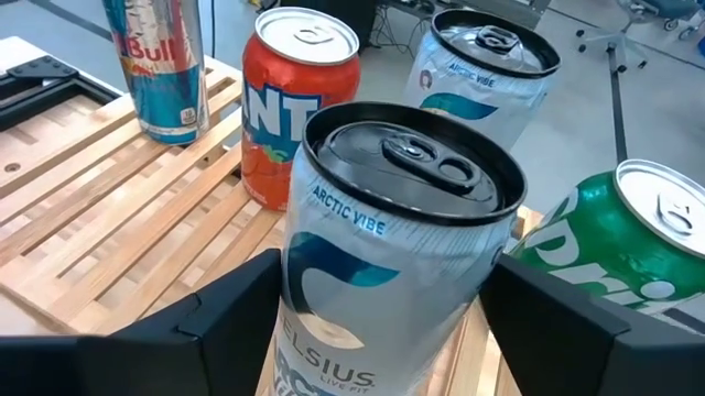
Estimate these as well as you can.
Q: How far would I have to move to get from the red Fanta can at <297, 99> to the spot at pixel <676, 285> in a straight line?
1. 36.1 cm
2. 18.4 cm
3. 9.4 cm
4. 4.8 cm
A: 2
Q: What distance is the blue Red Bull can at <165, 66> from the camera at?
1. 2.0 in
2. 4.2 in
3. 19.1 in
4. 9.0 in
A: 4
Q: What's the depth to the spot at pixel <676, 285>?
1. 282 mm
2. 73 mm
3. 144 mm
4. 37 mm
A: 3
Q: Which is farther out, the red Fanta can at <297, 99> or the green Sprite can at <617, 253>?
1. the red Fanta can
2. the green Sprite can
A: 1
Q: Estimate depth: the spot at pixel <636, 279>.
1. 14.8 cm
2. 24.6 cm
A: 1
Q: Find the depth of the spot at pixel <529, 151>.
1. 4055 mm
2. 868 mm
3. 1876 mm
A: 3
